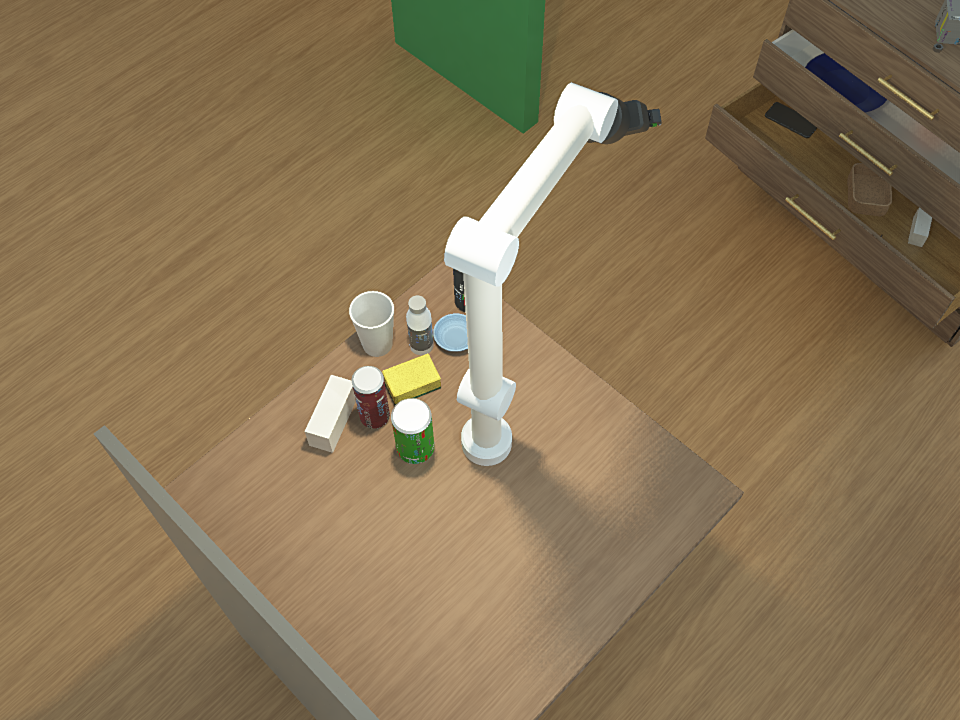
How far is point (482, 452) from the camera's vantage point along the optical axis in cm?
173.3

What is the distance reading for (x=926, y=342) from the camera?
9.344ft

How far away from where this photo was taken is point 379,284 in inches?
116.57

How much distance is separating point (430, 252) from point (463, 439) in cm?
135.4

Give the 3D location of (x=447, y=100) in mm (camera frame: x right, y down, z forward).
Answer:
(-105, -841, 3331)

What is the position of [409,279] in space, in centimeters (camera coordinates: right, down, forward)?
(-20.4, -23.2, 296.9)

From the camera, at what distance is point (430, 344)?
1857 millimetres

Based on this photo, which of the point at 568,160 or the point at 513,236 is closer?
the point at 513,236

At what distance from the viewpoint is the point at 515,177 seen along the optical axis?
4.471ft

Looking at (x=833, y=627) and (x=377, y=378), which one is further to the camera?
(x=833, y=627)

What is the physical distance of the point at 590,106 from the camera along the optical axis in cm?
146.5

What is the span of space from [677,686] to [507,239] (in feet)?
4.91

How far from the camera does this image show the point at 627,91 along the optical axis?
10.980 feet

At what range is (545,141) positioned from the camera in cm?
141.3

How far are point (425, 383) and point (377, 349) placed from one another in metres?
0.12

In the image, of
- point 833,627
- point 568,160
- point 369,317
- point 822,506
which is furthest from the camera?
point 822,506

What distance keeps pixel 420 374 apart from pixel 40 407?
144.0 cm

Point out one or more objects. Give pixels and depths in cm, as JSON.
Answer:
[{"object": "can", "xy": [371, 397], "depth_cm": 169.7}, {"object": "bowl", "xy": [451, 332], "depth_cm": 189.3}]
